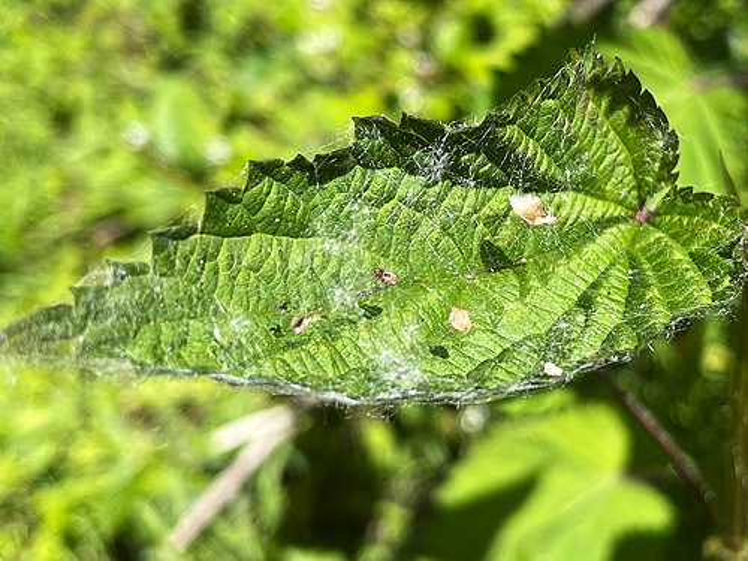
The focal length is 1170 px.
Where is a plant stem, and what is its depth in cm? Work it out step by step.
Location: (666, 448)
Edge pixels: (603, 373), (715, 527)
Size in pixels = sqrt((715 - 603)^2 + (527 - 373)^2) = 190 px
Physical size ≈ 2.7 cm
Distance from the camera = focal length * physical size / size in pixels = 1170 * 2.7 / 190 = 16.6 cm
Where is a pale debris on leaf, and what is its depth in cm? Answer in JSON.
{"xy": [531, 210], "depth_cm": 13.1}
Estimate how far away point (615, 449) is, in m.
0.202
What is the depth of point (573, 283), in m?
0.129
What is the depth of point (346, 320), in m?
0.127
